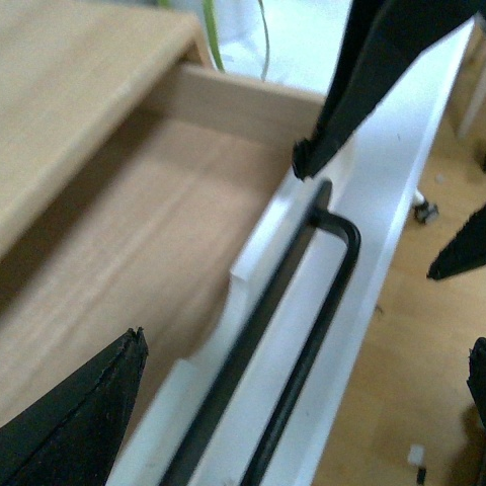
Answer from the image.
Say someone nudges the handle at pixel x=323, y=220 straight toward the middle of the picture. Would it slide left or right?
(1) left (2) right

(1)

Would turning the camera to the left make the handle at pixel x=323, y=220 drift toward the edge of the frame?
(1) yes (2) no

(1)

